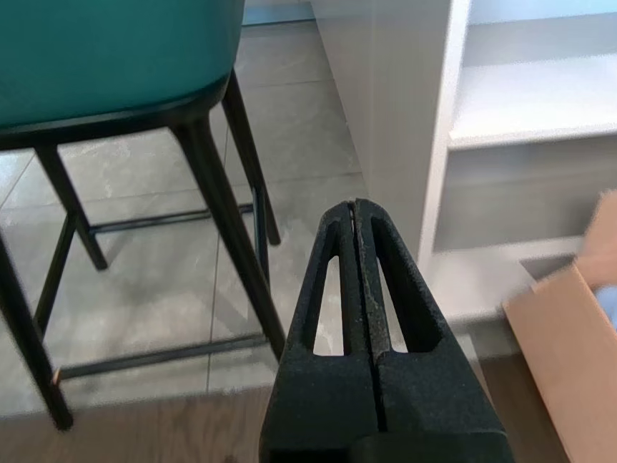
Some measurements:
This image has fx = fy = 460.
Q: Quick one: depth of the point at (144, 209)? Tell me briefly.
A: I'd estimate 120 centimetres.
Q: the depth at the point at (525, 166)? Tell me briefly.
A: The point at (525, 166) sits about 98 centimetres away.
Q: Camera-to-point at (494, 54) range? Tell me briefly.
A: I'd say 67 centimetres.
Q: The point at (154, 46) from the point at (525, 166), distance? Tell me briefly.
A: I get 83 centimetres.
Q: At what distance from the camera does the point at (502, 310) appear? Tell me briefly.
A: Roughly 74 centimetres.
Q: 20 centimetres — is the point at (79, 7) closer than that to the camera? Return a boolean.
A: false
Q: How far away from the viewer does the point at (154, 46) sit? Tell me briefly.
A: Depth: 39 centimetres.
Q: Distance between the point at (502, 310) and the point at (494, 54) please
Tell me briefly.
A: That's roughly 40 centimetres.
